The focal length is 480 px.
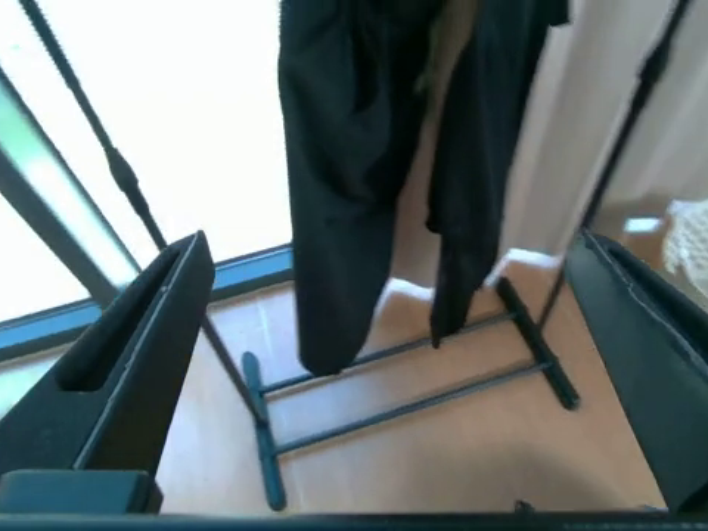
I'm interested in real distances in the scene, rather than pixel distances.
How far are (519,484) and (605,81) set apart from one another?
0.889 m

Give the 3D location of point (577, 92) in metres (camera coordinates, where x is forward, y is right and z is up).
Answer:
(0.988, 0.468, 0.363)

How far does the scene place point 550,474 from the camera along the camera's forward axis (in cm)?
108.0

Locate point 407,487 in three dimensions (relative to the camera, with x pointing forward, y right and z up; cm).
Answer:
(108.4, 12.4, -50.8)

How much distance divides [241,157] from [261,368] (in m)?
0.604

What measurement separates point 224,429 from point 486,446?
0.664 meters

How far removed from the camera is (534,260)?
1.462 meters

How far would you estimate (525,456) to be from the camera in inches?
43.72

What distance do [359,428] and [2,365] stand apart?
119.2 cm

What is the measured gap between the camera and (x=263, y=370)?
52.78 inches

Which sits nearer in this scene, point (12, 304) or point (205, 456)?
point (205, 456)

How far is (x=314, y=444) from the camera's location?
1173 millimetres

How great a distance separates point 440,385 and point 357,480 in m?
0.316

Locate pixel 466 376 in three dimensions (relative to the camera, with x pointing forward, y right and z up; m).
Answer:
(1.252, 0.298, -0.293)

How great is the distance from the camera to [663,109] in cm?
106.0

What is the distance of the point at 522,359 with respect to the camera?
4.182ft

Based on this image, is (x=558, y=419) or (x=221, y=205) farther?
(x=221, y=205)

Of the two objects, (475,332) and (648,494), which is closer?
(648,494)

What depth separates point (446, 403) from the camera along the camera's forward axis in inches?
47.70

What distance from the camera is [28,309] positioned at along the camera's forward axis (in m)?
1.599

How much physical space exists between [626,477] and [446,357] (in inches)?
19.27
